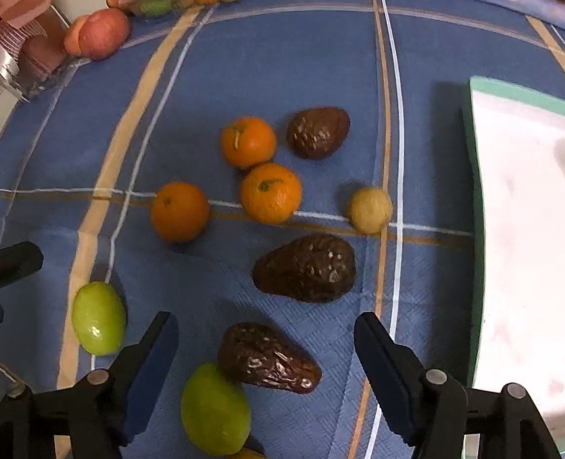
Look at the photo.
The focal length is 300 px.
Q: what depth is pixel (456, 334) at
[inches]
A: Approx. 5.7 inches
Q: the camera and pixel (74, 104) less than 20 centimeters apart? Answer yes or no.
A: No
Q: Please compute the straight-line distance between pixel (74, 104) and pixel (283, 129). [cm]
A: Approx. 29.9 centimeters
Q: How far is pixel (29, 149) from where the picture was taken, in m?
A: Approx. 0.302 meters
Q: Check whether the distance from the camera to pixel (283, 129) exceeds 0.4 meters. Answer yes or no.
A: No
